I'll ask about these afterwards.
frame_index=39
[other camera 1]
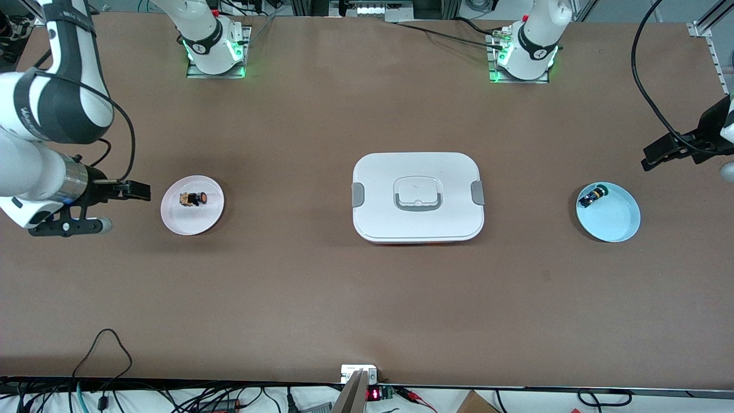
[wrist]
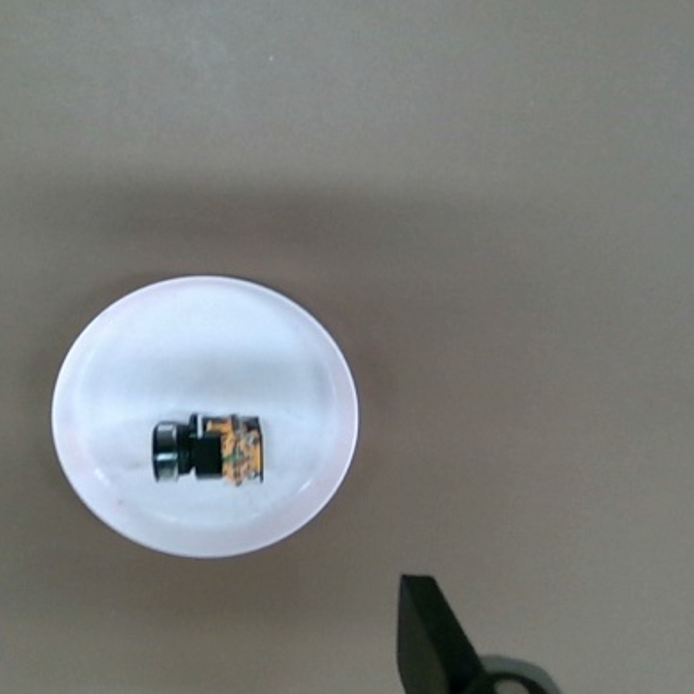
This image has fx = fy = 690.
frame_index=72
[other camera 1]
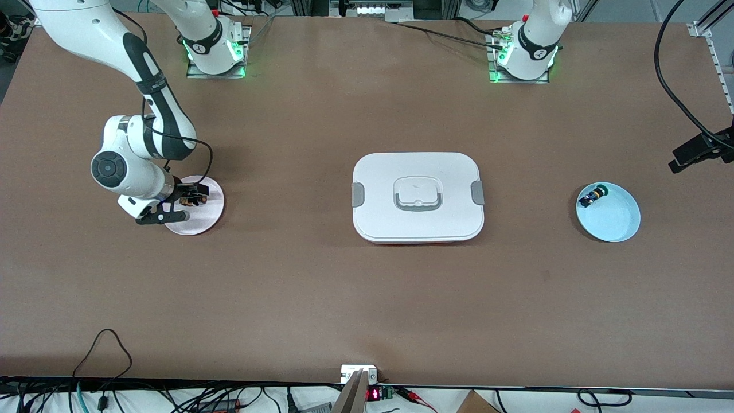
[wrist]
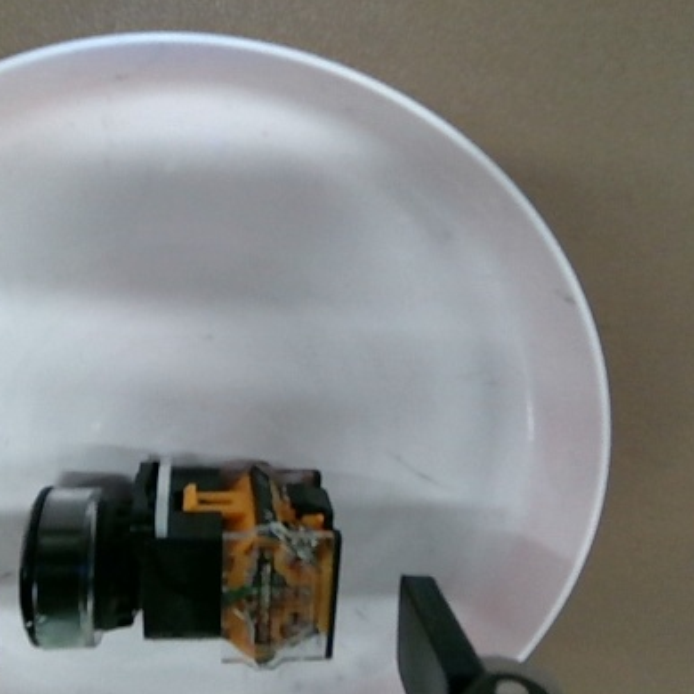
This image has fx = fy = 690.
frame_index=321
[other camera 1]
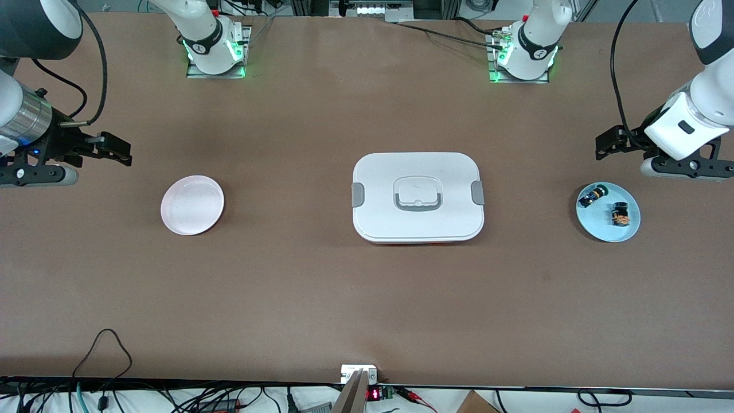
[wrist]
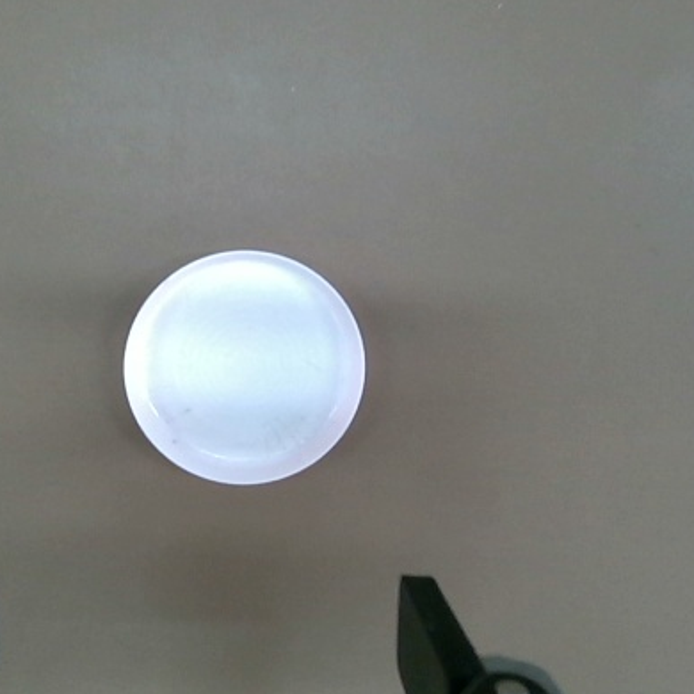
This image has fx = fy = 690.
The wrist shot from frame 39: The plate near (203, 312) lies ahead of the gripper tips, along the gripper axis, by 25.7cm.
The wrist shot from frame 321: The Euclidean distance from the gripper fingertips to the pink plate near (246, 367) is 38.5cm.
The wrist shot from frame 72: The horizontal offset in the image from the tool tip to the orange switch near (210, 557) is 0.3cm to the right.
